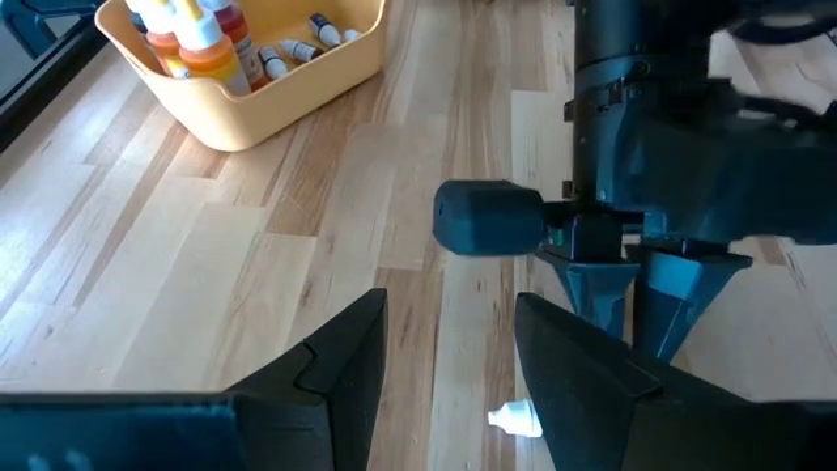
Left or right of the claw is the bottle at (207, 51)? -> left
